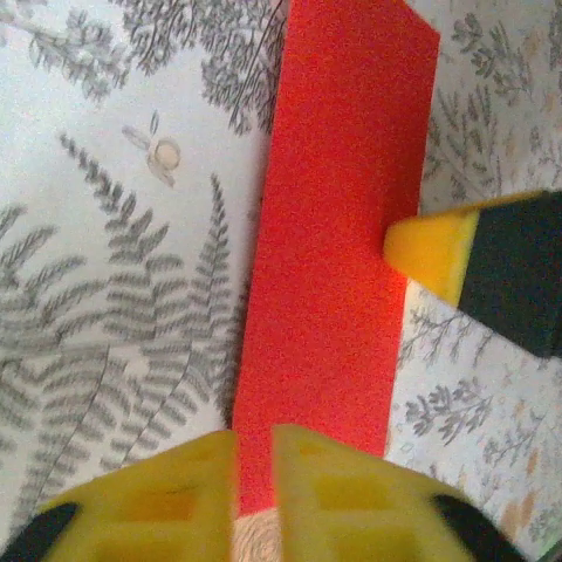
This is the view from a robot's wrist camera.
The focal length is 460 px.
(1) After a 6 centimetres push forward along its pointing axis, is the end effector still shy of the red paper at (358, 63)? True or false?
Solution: True.
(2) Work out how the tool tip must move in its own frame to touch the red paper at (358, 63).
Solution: Right: 1.5 inches, up: 2.8 inches, forward: 4.6 inches.
